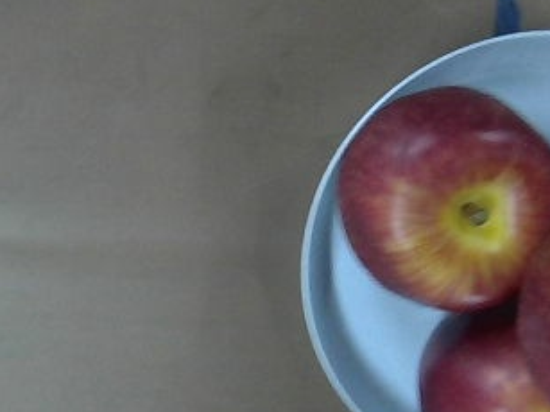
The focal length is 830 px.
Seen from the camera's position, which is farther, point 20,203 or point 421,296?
point 20,203

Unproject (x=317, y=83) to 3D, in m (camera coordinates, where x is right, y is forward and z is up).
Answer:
(0.017, 0.335, 0.049)

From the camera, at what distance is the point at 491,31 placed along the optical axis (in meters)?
0.336

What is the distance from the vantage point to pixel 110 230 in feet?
1.112

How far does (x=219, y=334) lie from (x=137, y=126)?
9.4 centimetres

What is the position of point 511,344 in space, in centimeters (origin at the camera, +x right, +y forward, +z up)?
(8.3, 30.1, -4.9)

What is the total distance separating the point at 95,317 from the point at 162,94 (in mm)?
98

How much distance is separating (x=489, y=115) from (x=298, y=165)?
0.088 m

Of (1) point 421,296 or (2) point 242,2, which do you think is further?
(2) point 242,2

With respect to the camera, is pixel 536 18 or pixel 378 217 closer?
pixel 378 217

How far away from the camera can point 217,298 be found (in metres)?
0.347

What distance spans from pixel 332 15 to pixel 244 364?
14.8 cm

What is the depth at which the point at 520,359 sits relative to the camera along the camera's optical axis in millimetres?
297

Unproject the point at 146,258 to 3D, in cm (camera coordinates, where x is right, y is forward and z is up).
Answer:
(-5.4, 34.2, -2.2)

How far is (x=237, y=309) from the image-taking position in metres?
0.348

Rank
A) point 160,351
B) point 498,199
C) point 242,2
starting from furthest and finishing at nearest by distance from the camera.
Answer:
1. point 160,351
2. point 242,2
3. point 498,199

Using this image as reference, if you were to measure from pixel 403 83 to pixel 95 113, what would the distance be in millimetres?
121

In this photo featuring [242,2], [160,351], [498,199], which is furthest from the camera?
[160,351]

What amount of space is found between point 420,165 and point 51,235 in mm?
156

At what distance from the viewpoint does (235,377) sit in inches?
13.89

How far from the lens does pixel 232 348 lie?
1.150 ft

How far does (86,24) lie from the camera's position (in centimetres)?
32.5

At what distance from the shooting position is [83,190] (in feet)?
1.101
